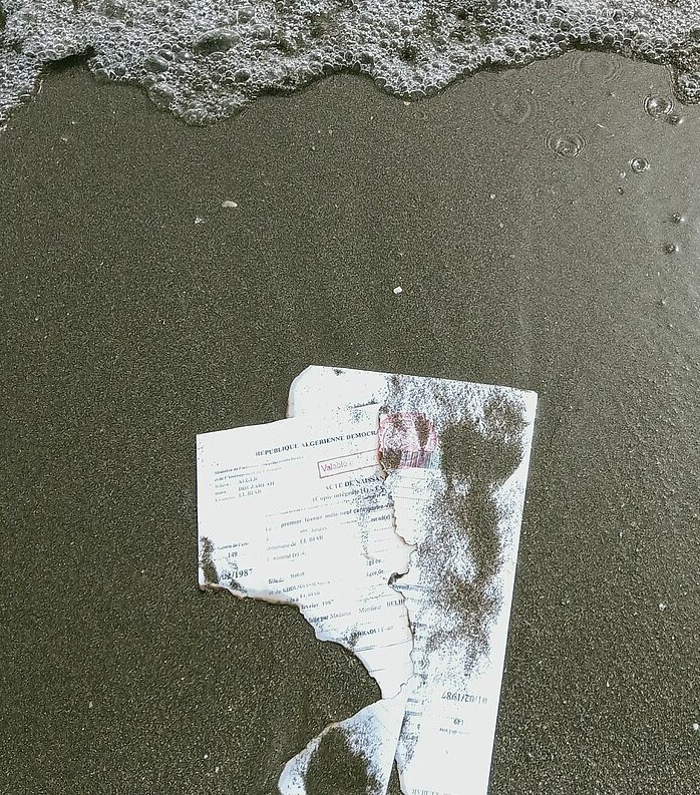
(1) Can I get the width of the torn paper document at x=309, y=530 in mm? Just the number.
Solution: 128
